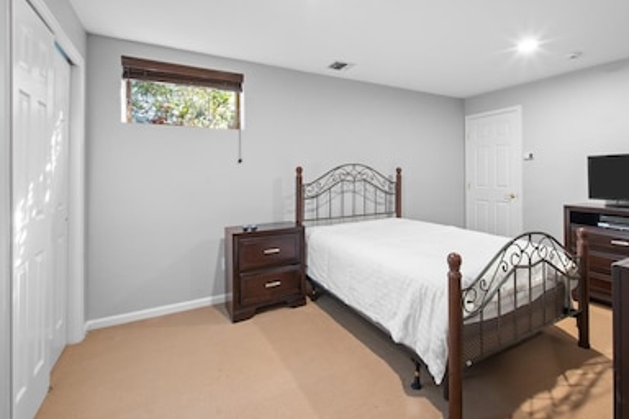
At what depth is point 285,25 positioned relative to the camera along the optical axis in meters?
2.60

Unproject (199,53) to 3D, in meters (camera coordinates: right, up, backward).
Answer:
(-1.04, 1.48, -3.32)

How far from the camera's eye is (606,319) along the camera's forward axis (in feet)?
9.09

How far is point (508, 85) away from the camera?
410 centimetres

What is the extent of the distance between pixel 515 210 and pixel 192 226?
373 centimetres

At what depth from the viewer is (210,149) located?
3.47 m

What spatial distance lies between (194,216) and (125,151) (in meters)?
0.79

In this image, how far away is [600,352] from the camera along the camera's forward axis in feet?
7.59

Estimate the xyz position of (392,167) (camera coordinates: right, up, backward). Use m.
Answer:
(1.04, 0.57, -4.43)

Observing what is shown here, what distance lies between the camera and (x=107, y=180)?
10.4 feet

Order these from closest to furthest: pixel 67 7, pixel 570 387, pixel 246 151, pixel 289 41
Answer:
pixel 570 387 → pixel 67 7 → pixel 289 41 → pixel 246 151

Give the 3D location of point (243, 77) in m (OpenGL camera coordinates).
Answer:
(-0.67, 1.32, -3.47)

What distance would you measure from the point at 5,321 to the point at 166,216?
176 centimetres

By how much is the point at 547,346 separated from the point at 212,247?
2895 millimetres

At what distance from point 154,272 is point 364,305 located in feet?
6.33

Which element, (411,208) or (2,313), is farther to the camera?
(411,208)

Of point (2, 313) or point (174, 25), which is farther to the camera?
point (174, 25)

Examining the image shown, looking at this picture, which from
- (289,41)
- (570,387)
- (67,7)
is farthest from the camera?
(289,41)

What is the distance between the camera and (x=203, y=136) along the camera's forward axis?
135 inches

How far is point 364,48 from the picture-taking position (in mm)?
3019

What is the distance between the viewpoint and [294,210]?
3.88 m

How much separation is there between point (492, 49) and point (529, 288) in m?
2.14

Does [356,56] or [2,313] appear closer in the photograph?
[2,313]
